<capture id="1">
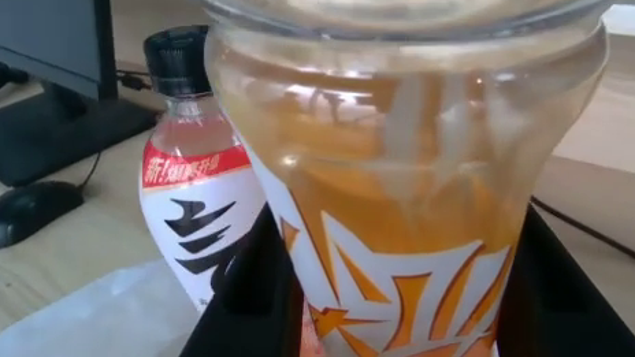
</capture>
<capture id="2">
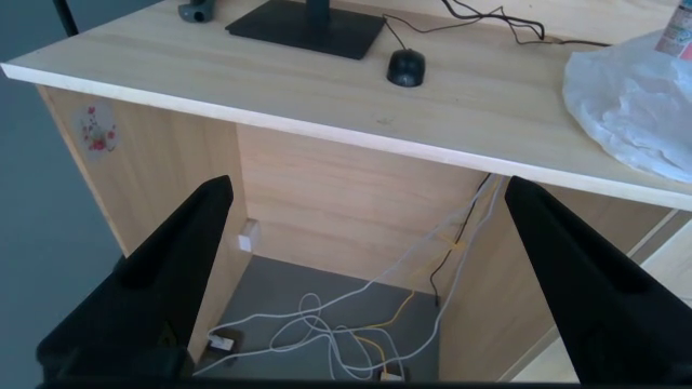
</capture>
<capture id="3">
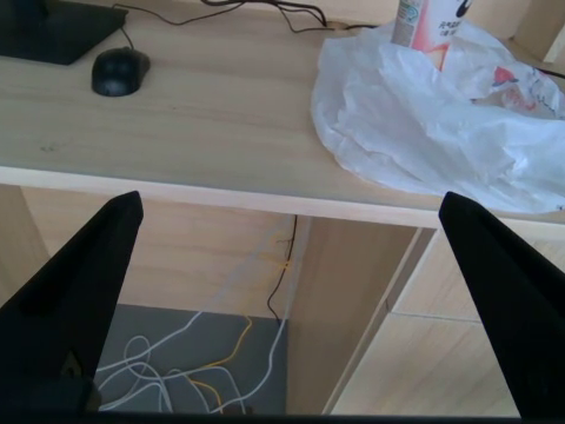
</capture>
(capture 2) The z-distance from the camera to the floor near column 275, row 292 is one hundred twenty-two centimetres.
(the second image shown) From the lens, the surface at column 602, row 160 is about thirty-nine centimetres away.
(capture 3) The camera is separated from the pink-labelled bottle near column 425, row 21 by thirty-six centimetres.
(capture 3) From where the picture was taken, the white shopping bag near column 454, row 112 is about twenty-six centimetres away.
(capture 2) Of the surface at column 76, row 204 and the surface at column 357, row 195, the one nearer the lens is the surface at column 357, row 195.
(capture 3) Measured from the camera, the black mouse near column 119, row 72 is forty centimetres away.
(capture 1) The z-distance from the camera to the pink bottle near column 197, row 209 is sixteen centimetres.
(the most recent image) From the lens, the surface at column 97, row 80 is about forty centimetres away.
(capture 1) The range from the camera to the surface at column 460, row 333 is eight centimetres.
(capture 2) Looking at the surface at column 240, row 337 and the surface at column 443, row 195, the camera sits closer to the surface at column 443, row 195.
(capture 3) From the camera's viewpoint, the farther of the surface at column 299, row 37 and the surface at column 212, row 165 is the surface at column 299, row 37.
